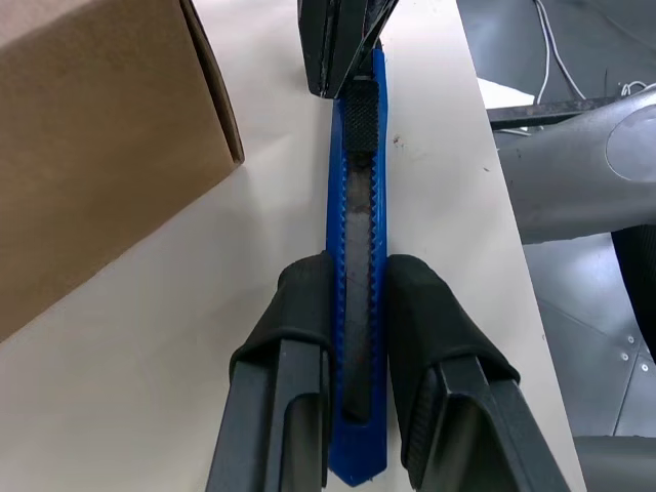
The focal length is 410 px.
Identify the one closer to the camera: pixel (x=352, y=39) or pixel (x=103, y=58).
pixel (x=103, y=58)
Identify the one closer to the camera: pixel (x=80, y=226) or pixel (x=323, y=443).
pixel (x=323, y=443)
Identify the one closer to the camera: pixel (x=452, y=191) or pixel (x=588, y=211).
pixel (x=452, y=191)
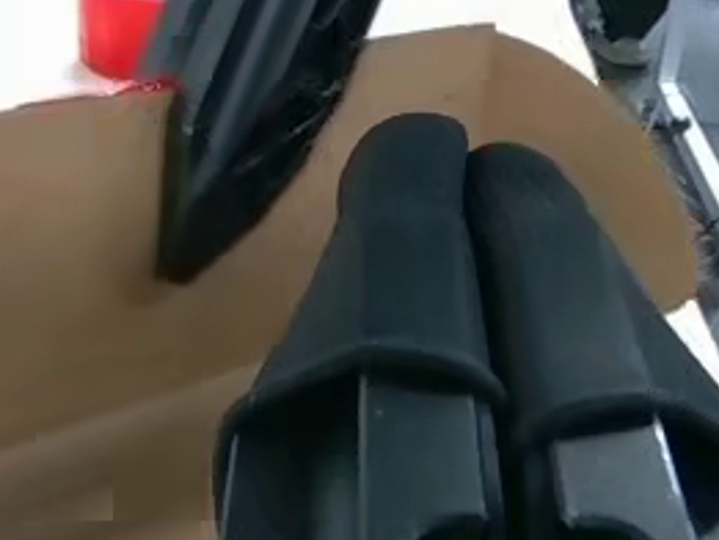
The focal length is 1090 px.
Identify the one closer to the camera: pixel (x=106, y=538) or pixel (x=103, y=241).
pixel (x=103, y=241)
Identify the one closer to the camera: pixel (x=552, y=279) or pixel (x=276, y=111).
pixel (x=552, y=279)
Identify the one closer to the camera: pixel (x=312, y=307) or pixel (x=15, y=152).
pixel (x=312, y=307)
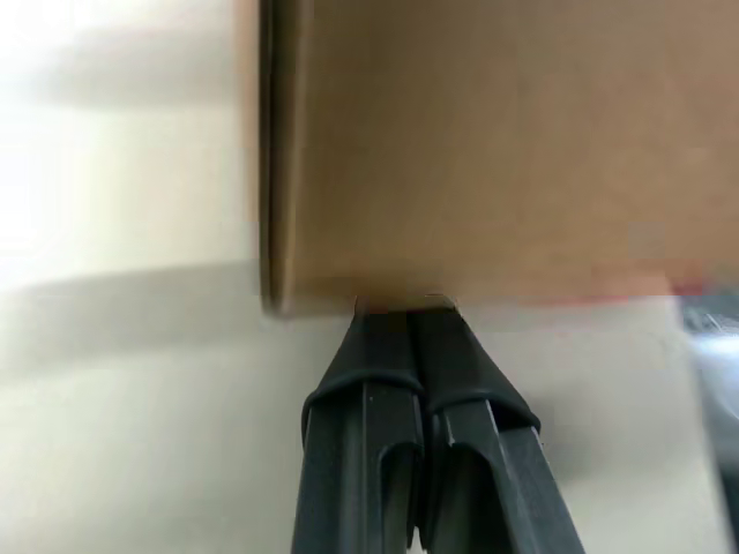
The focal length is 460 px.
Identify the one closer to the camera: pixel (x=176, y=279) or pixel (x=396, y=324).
pixel (x=396, y=324)
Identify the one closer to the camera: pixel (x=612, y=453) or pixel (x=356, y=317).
pixel (x=356, y=317)
